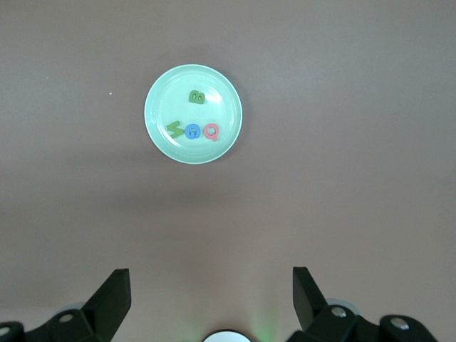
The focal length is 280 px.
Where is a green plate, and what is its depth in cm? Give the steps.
Pixel: (192, 108)
Opposite edges: (193, 65), (193, 163)
Size in the image = 163 - 65 = 98 px
Actual size ≈ 19.8 cm
Distance = focal length · actual size / size in the image = 280 · 19.8 / 98 = 56.6 cm
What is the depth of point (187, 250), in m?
0.653
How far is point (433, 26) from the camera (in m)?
0.534
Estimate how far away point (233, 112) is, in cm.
57.4
